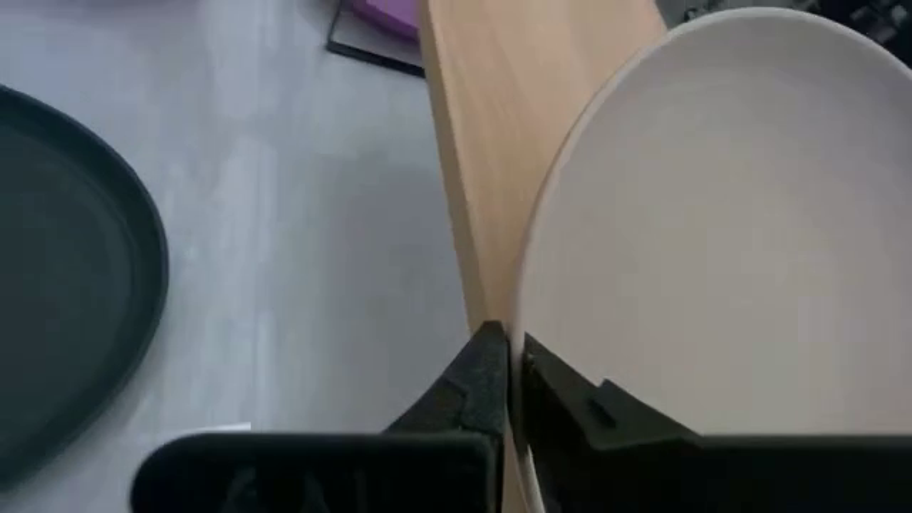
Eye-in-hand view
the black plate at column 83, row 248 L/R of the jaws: left
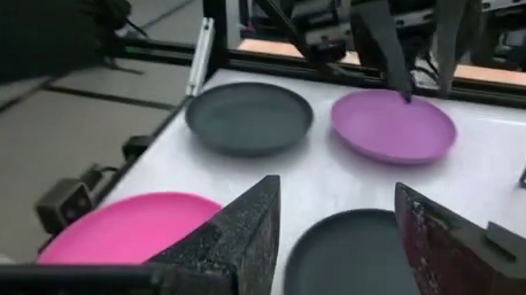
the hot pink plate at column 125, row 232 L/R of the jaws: left
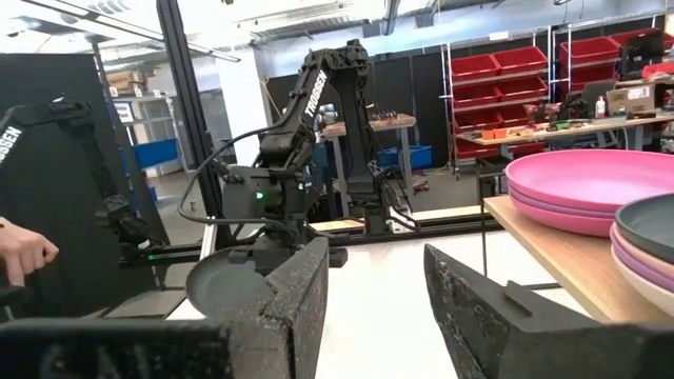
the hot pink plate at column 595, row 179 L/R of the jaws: right
